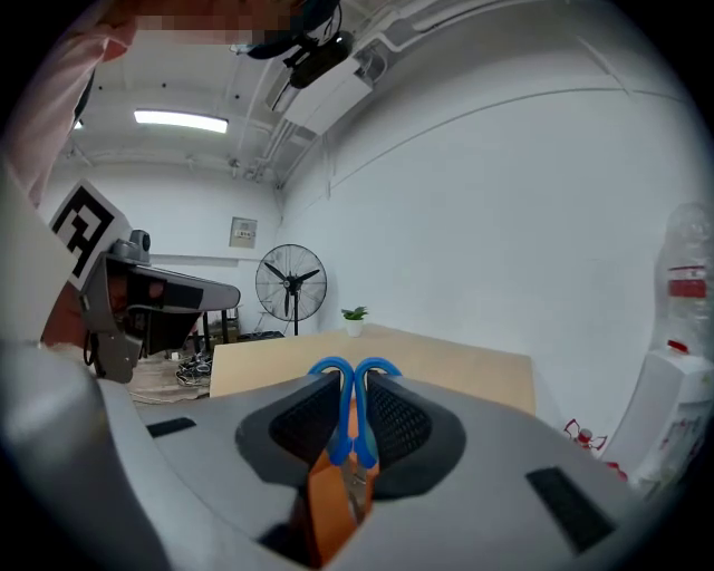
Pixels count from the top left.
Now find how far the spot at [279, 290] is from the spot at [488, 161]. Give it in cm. 187 centimeters
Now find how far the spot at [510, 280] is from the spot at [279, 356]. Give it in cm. 102 centimeters
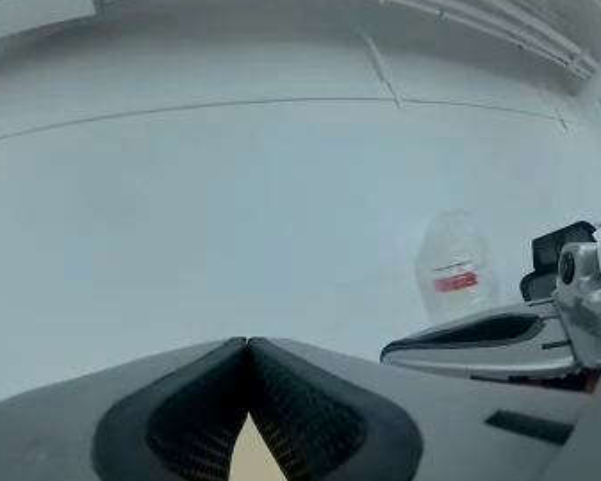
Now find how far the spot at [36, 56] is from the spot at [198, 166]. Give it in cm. 141 centimeters
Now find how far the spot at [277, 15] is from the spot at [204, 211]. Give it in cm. 153 centimeters
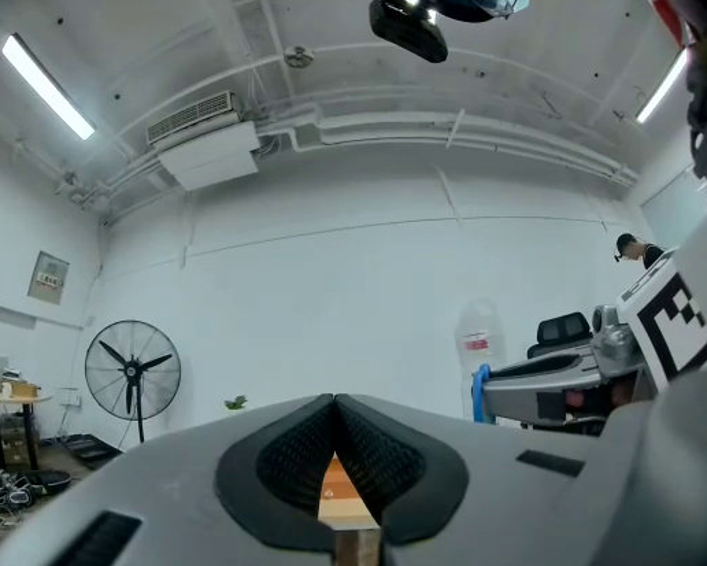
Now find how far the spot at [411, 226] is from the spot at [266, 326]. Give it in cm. 140 centimeters
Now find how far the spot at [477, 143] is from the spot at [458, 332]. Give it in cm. 168 centimeters
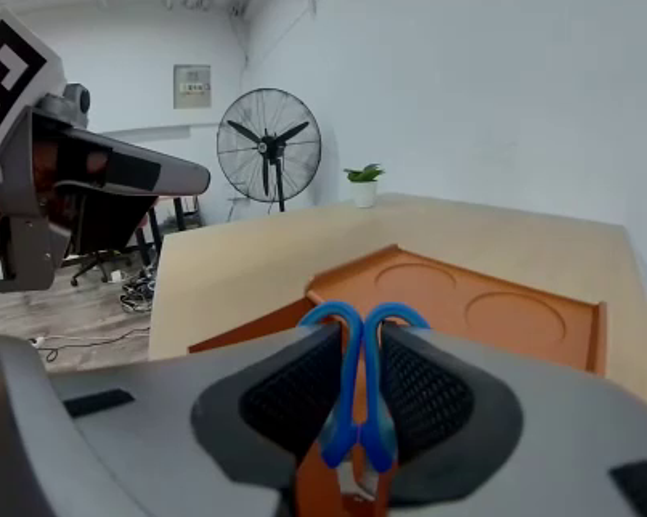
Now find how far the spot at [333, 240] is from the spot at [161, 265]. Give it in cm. 39 centimeters
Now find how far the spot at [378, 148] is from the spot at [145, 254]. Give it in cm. 208 centimeters
